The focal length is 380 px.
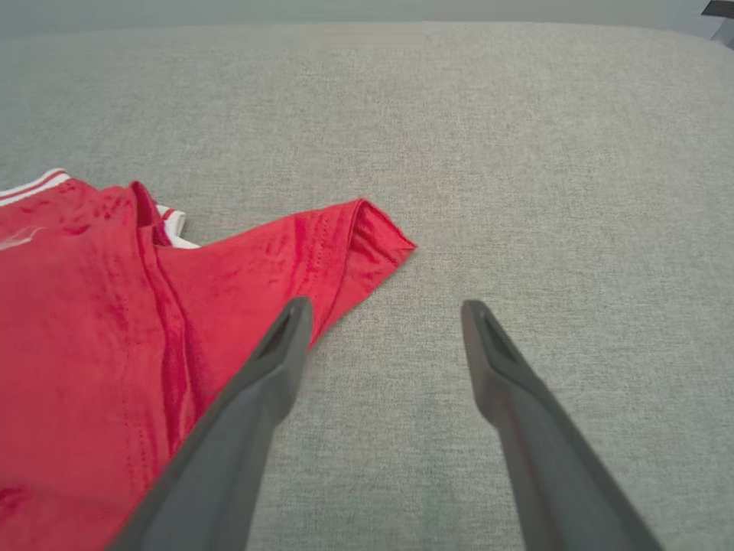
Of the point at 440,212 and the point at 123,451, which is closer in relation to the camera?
the point at 123,451

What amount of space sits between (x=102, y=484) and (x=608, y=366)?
22.3 cm

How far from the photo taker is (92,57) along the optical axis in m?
0.289

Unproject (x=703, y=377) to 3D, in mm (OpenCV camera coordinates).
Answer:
(165, 50, 177)

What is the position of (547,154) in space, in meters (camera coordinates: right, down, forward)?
(0.114, -0.077, 0.233)

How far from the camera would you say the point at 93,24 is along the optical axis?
0.520 metres

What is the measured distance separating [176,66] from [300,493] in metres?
0.302

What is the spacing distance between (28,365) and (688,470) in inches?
11.44

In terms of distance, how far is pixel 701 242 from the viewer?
0.208 meters

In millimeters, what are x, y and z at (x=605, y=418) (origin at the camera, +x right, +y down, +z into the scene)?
(110, 66, 170)

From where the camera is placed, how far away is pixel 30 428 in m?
0.145

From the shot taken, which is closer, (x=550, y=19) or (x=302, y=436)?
(x=302, y=436)

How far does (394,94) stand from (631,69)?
7.31 inches

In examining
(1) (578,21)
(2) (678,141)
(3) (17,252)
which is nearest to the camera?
(3) (17,252)

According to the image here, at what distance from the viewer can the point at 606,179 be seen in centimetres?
22.5

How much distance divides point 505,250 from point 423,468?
0.386ft

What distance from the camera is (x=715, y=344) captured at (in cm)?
18.3

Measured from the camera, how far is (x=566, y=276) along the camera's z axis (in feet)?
0.647

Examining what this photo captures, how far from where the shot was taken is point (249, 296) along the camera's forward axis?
0.566ft

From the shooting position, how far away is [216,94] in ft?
0.860

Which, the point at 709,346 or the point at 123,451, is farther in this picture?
the point at 709,346

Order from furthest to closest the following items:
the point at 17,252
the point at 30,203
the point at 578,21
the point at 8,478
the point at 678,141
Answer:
the point at 578,21 → the point at 678,141 → the point at 30,203 → the point at 17,252 → the point at 8,478

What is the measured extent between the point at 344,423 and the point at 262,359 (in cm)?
10.0
